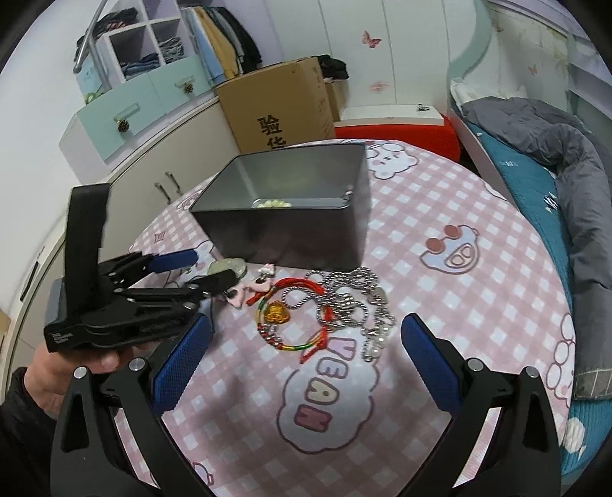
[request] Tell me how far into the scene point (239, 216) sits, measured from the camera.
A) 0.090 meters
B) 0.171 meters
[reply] B
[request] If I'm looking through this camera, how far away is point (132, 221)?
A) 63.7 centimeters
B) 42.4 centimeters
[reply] A
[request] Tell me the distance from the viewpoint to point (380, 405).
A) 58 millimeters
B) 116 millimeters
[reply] B
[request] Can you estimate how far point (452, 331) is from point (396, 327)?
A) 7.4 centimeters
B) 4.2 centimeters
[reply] B
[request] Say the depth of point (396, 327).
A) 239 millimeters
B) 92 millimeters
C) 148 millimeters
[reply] C
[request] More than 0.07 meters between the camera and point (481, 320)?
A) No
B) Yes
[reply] B
